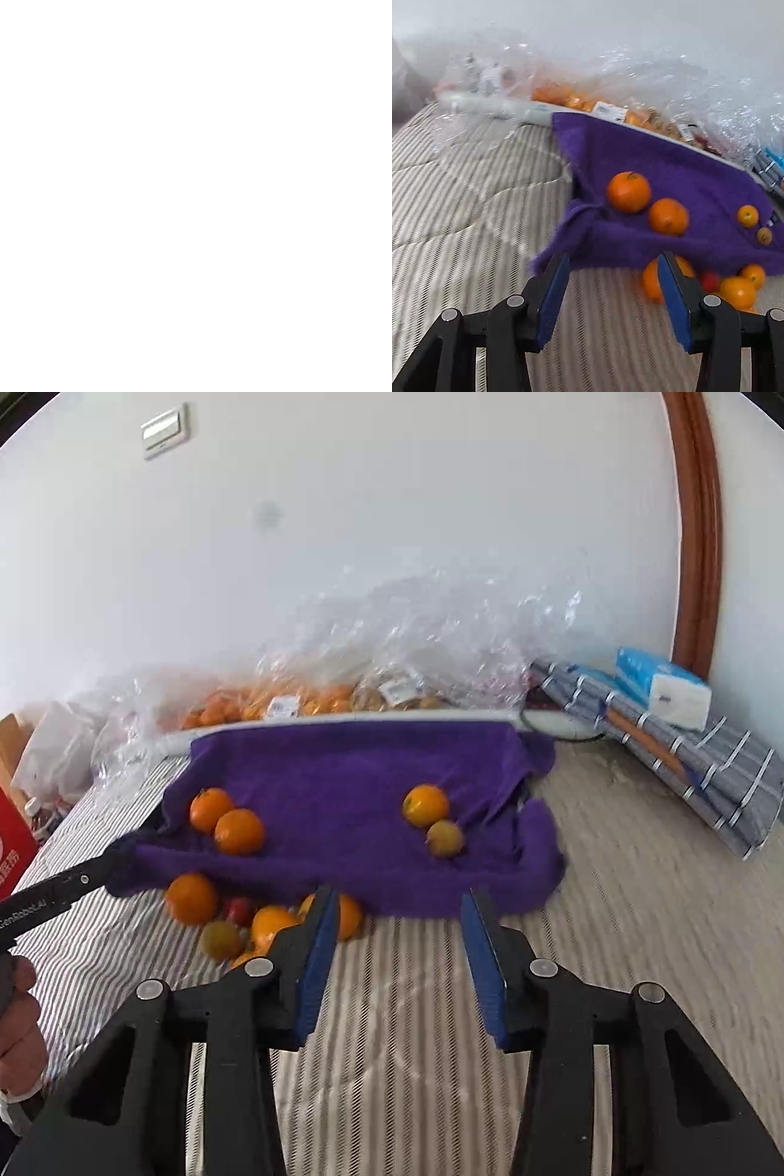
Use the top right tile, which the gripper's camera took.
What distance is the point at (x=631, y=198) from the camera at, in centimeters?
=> 21.4 centimeters
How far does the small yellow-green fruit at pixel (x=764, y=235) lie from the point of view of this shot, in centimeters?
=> 23.8 centimeters
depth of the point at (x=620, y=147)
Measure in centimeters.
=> 32.0 centimeters
